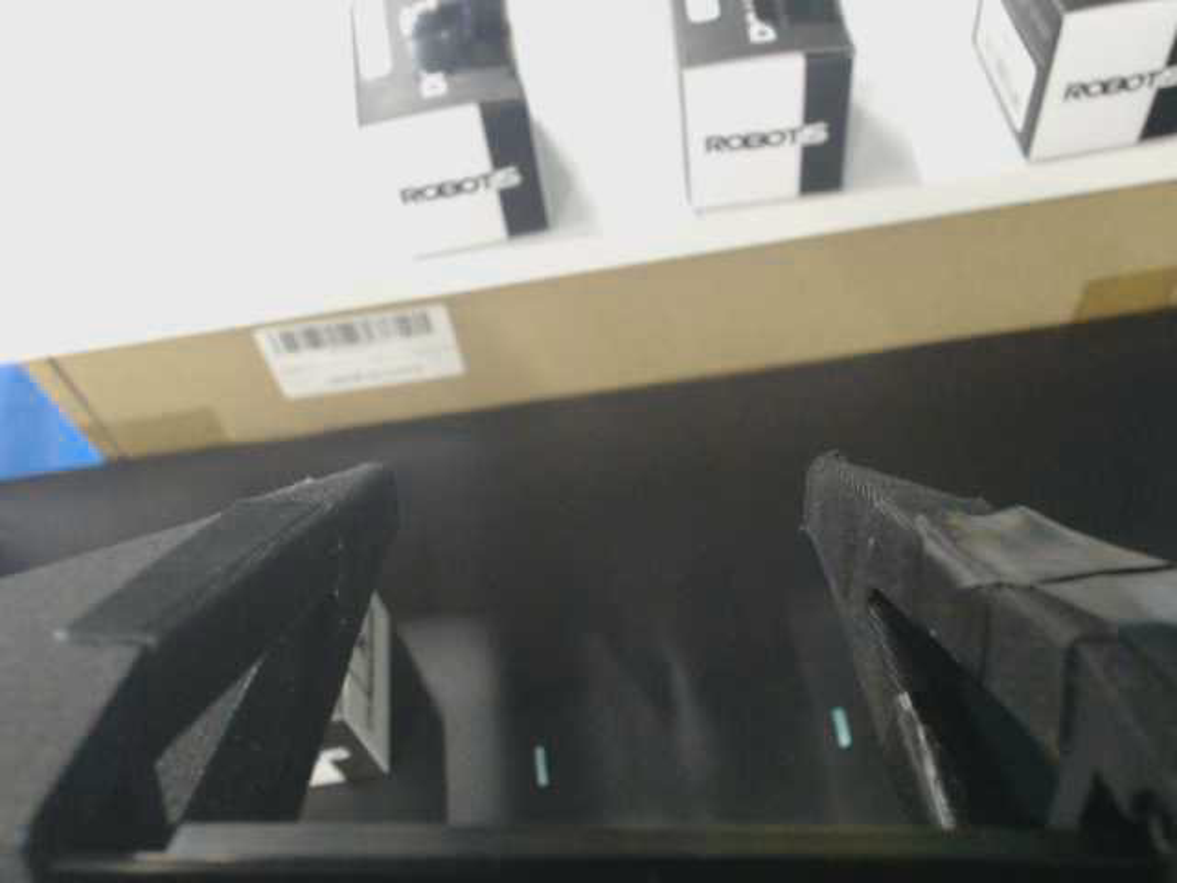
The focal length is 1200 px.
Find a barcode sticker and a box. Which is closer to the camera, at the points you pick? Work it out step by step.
Barcode sticker: at (359, 352), depth ≈ 43.1 cm
Box: at (370, 696), depth ≈ 37.9 cm
Compare the depths: 37.9 < 43.1
Closer: box
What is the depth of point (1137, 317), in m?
0.456
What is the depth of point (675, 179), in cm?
38.0
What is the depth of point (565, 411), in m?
0.462
